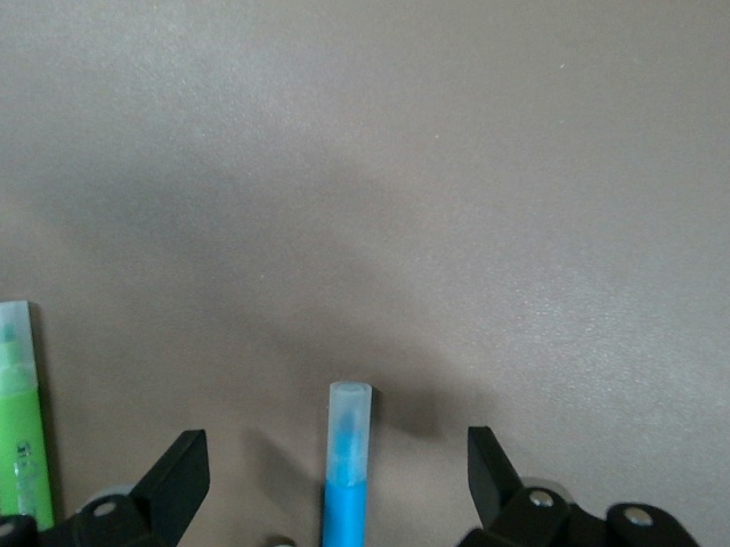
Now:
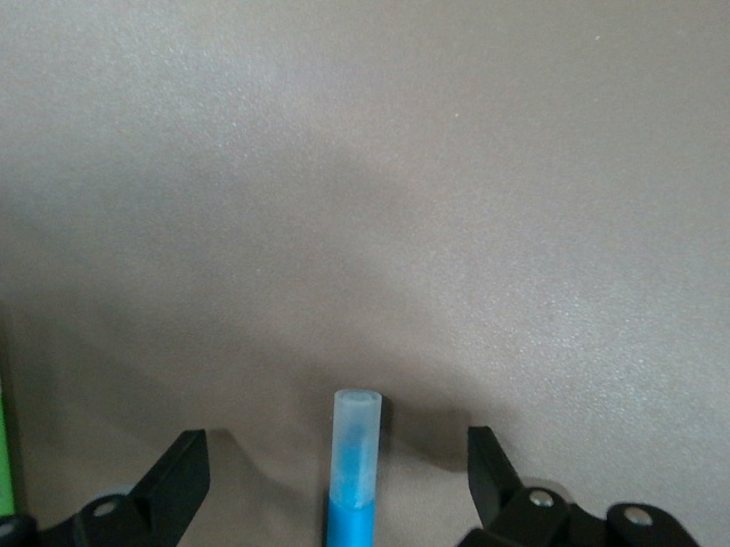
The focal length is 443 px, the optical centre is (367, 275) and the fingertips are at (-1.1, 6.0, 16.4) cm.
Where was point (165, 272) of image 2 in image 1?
[180, 278]
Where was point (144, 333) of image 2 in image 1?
[161, 332]
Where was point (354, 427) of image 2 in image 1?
[347, 415]
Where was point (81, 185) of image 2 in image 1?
[98, 196]
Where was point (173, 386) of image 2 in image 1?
[187, 380]
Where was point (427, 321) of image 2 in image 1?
[412, 321]
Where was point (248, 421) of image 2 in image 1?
[253, 410]
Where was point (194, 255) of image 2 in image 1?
[205, 263]
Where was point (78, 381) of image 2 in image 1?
[103, 376]
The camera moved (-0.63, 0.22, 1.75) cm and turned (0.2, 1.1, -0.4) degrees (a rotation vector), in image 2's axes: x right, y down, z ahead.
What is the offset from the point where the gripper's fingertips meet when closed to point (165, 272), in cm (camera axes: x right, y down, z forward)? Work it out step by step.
Match in image 1: (180, 278)
Lens distortion: small
Without the rotation = (180, 278) rotated by (-0.2, -1.1, 0.4) degrees = (170, 278)
Shift in y = 278 - 272 = 6 px, too small to triangulate
Estimated depth ≈ 14.7 cm
Right of the camera = (x - centre x) × depth / focal length = (165 - 367) × 14.7 / 443 = -6.7 cm
Down from the camera = (y - centre y) × depth / focal length = (272 - 275) × 14.7 / 443 = -0.1 cm
Offset = (right, down, depth) - fingertips = (-6.7, -0.1, 14.7) - (-1.1, 6.0, 16.4) = (-5.6, -6.1, -1.7) cm
Between the fingers? no
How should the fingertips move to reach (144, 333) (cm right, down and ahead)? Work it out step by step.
Match in image 1: (161, 332)
Lens distortion: small
Without the rotation = (161, 332) rotated by (-0.2, -1.1, 0.4) degrees = (150, 333)
Shift in x = 150 - 144 = 6 px, too small to triangulate
Estimated depth ≈ 14.8 cm
Right of the camera = (x - centre x) × depth / focal length = (144 - 367) × 14.8 / 443 = -7.5 cm
Down from the camera = (y - centre y) × depth / focal length = (333 - 275) × 14.8 / 443 = 1.9 cm
Offset = (right, down, depth) - fingertips = (-7.5, 1.9, 14.8) - (-1.1, 6.0, 16.4) = (-6.4, -4.1, -1.6) cm
Between the fingers? no
